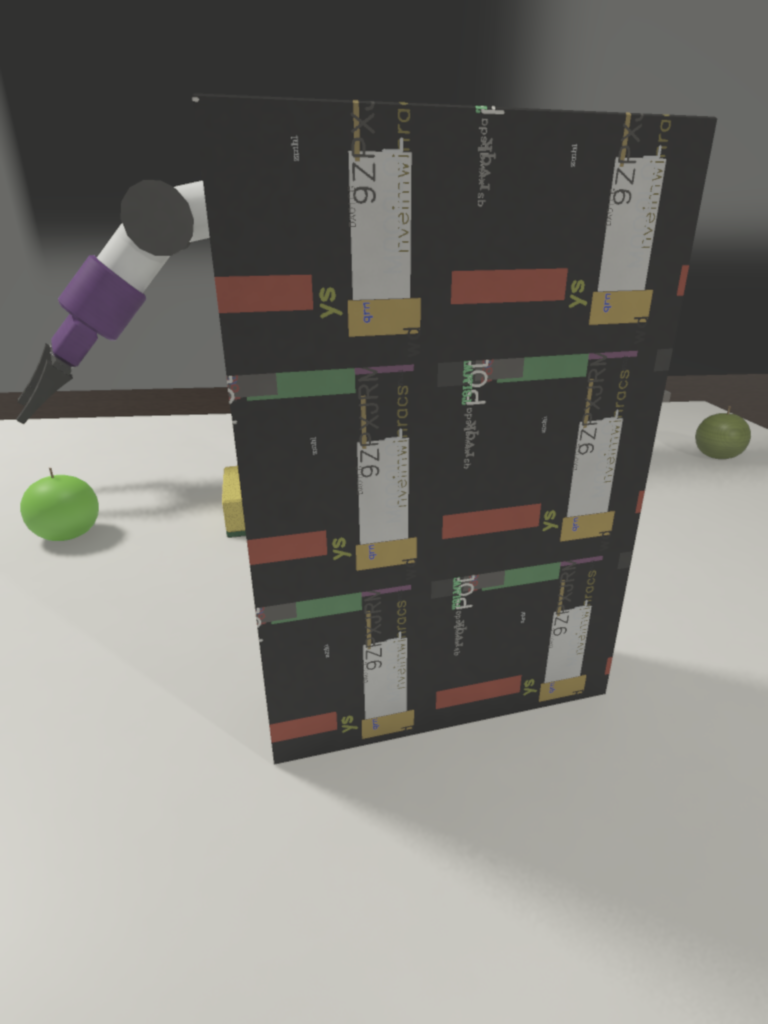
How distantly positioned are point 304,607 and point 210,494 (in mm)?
415

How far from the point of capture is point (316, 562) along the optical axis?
0.28m

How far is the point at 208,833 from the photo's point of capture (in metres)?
0.28

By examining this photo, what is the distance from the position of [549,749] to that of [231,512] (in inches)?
13.87

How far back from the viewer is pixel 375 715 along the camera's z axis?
0.33m

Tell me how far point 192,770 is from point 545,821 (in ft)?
0.61

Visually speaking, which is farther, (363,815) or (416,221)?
(363,815)

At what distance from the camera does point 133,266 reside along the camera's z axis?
0.58 metres

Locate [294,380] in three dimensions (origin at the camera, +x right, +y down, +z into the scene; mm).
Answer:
(-36, -53, 239)

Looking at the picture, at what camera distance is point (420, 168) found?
21.9 centimetres

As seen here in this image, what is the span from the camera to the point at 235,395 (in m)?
0.23

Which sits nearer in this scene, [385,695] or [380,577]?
[380,577]

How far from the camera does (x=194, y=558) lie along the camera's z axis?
0.53 m

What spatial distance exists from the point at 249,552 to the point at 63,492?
0.36 metres

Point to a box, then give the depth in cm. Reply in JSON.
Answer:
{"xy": [441, 393], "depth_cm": 25.8}

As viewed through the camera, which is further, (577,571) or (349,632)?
(577,571)

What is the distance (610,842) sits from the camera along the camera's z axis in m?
0.28

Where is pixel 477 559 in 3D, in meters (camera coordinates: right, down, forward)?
(0.048, 0.024, 0.299)
